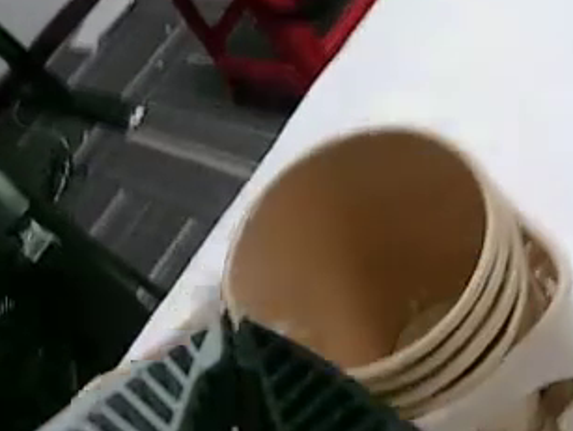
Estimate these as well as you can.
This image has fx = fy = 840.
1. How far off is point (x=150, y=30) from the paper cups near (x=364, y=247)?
roughly 192.9 cm
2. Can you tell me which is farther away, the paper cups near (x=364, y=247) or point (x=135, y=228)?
point (x=135, y=228)
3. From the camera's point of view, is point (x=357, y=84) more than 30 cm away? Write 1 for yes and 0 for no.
1
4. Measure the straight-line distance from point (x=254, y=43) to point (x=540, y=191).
roughly 141.0 cm
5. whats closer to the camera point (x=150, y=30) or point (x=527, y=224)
point (x=527, y=224)
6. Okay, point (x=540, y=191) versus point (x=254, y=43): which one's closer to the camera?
point (x=540, y=191)
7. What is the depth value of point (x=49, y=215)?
roughly 89.2 cm
